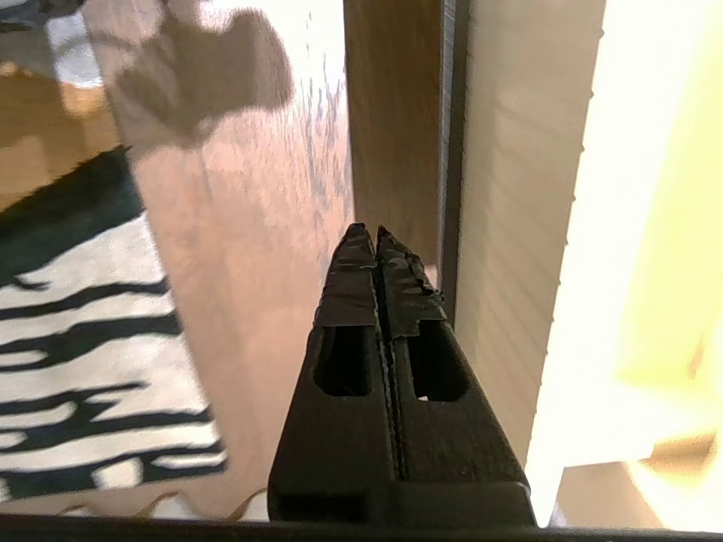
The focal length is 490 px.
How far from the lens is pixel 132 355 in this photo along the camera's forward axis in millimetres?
710

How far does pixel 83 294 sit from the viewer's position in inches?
25.60

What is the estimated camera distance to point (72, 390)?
726mm

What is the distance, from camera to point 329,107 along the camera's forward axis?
0.587m

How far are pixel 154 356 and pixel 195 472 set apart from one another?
271 mm

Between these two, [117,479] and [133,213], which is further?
[117,479]

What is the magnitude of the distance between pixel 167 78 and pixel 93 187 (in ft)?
0.546

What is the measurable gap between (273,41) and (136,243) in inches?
12.24

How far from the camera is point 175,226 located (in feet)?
2.058

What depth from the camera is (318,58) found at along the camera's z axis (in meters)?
0.557

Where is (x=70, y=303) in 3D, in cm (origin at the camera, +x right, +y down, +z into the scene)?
(-41.0, 4.6, 65.4)

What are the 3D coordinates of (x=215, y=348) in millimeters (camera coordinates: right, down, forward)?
(-225, 120, 732)

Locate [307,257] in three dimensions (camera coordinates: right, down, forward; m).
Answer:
(-0.077, -0.019, 0.680)

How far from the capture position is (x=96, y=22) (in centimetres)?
50.3

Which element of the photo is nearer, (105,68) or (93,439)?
(105,68)

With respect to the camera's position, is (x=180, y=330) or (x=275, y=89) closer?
(x=275, y=89)

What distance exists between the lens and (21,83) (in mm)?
517

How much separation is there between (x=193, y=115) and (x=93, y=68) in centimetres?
11.6

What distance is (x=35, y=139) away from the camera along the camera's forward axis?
0.547 m

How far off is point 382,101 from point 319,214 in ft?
0.542

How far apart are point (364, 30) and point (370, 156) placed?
146 mm
